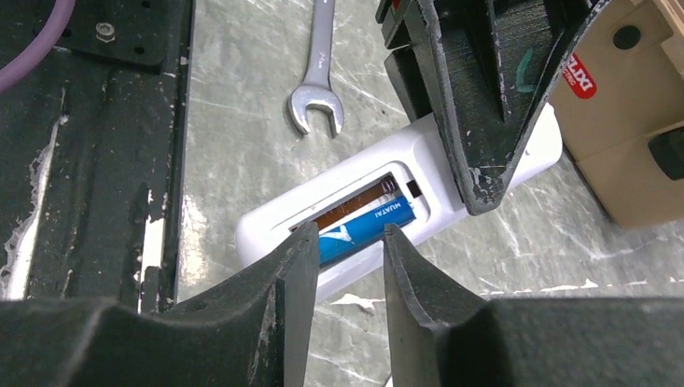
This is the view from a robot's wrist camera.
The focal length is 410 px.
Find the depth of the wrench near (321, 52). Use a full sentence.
The wrench near (321, 52) has a depth from the camera of 14 in.
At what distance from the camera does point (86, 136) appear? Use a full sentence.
In this image, the depth of point (86, 136) is roughly 10 in.
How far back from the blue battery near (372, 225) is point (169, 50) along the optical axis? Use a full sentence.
The depth of point (169, 50) exceeds that of the blue battery near (372, 225) by 5 in.
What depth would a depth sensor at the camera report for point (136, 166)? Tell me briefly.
Point (136, 166) lies at roughly 10 in from the camera.
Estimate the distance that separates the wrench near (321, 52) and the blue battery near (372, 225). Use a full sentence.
The real-world distance between the wrench near (321, 52) and the blue battery near (372, 225) is approximately 10 in.
